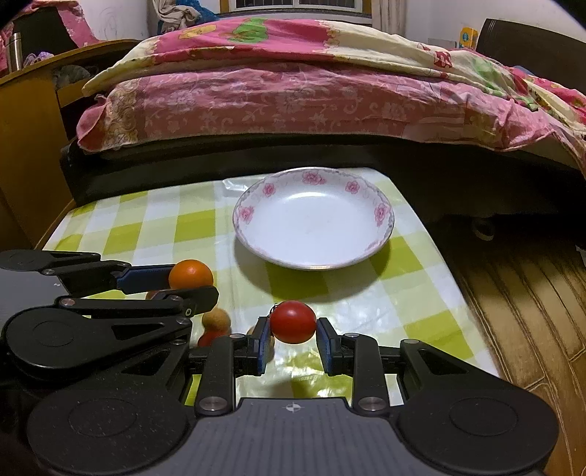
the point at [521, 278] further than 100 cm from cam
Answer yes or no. no
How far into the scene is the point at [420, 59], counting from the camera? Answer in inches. 13.9 in
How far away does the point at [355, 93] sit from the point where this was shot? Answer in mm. 342 mm
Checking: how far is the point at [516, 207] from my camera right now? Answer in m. 0.498 m
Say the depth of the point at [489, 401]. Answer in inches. 1.8 in
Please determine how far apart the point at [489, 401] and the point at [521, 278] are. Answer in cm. 83.7 cm
